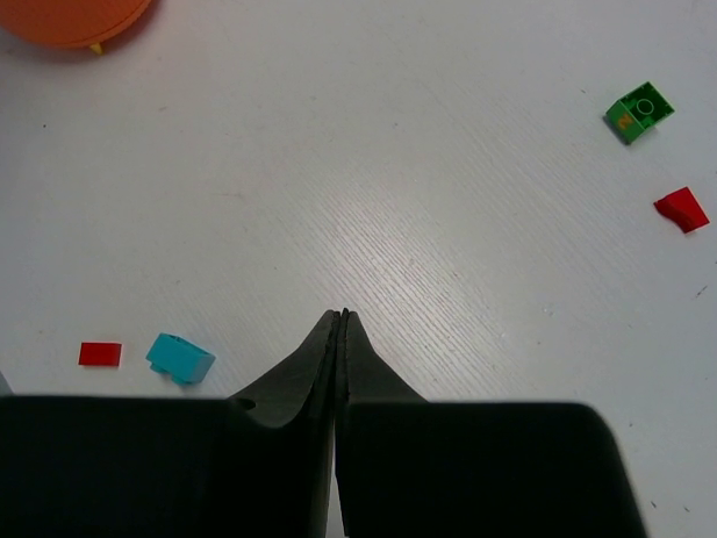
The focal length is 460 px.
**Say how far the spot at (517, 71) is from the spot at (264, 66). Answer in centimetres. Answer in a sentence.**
As the crow flies, the spot at (517, 71) to the spot at (264, 66) is 21.1cm.

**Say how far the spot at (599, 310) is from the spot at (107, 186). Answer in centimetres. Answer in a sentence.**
As the crow flies, the spot at (599, 310) to the spot at (107, 186) is 38.4cm.

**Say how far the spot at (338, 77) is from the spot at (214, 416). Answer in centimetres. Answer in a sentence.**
As the crow flies, the spot at (338, 77) to the spot at (214, 416) is 38.1cm.

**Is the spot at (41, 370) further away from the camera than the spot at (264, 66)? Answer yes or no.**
no

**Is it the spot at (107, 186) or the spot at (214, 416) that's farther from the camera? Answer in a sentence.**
Of the spot at (107, 186) and the spot at (214, 416), the camera is farther from the spot at (107, 186).

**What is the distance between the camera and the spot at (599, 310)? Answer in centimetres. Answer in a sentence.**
Along the camera's viewing axis, the spot at (599, 310) is 33.0cm out.

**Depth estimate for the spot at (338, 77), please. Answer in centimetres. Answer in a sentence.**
The z-distance from the camera to the spot at (338, 77) is 37.5cm.

